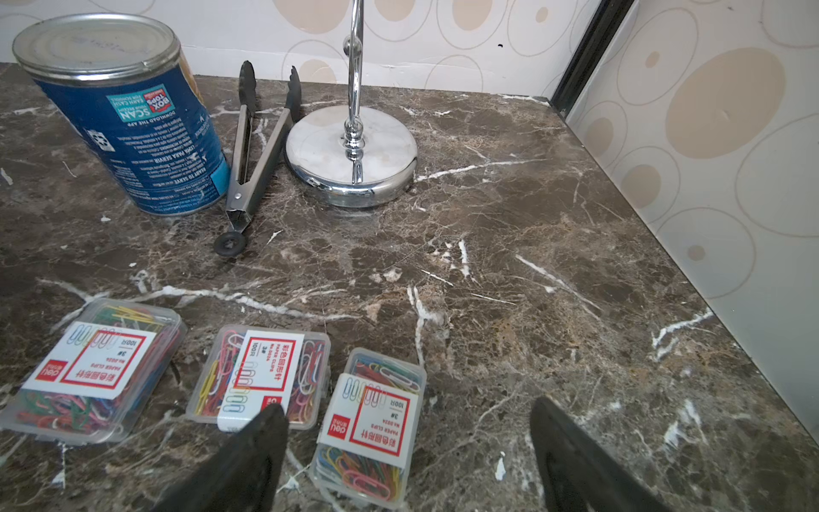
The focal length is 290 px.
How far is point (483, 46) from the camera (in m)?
0.451
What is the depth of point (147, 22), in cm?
20.4
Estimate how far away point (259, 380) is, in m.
0.167
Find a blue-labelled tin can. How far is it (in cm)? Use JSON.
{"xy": [106, 65], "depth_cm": 17.2}
